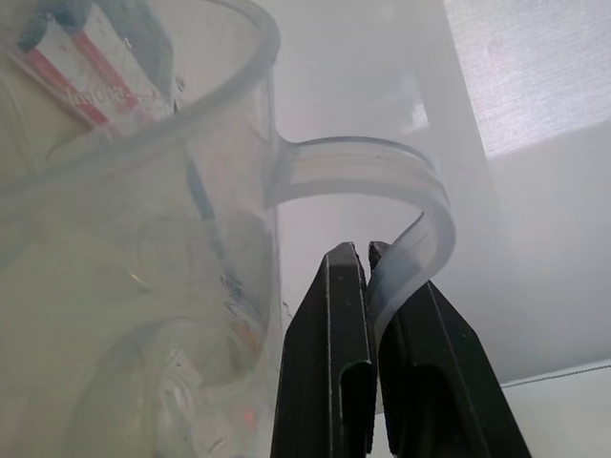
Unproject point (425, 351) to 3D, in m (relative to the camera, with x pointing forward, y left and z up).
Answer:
(0.062, -0.020, -0.020)

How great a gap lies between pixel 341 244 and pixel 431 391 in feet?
0.12

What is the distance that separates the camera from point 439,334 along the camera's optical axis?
0.214 ft

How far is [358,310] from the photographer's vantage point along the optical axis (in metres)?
0.07

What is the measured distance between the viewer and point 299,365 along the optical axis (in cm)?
6.2

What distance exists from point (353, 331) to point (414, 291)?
0.02 m

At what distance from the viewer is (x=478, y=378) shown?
0.198 feet

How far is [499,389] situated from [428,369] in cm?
1.2

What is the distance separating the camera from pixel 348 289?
0.236 feet

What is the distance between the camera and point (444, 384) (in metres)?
0.06

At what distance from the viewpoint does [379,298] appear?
0.07m

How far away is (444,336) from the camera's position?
6.5 cm

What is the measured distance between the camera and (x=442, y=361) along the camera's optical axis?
0.06 m

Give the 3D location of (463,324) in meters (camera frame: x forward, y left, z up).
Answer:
(0.068, -0.029, -0.017)

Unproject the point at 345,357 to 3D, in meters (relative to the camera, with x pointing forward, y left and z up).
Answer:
(0.060, -0.007, -0.021)
